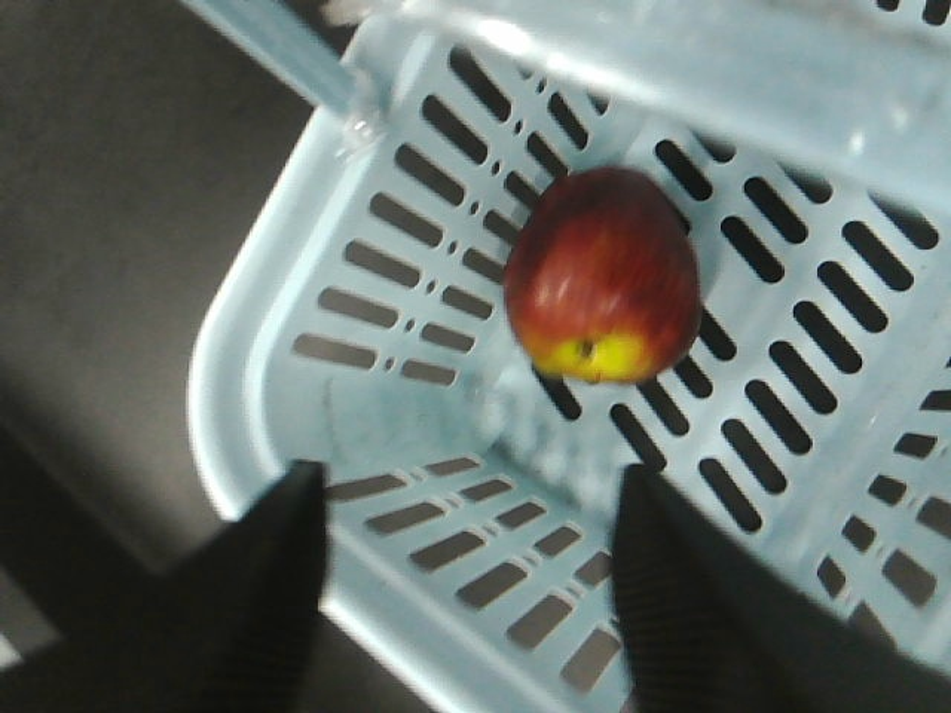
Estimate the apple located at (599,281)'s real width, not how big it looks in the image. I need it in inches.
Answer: Approx. 2.6 in.
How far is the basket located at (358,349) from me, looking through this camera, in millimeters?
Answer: Approx. 257 mm.
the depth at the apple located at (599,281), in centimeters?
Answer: Approx. 23.8 cm.
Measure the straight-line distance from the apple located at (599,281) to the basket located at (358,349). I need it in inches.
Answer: Approx. 3.4 in.
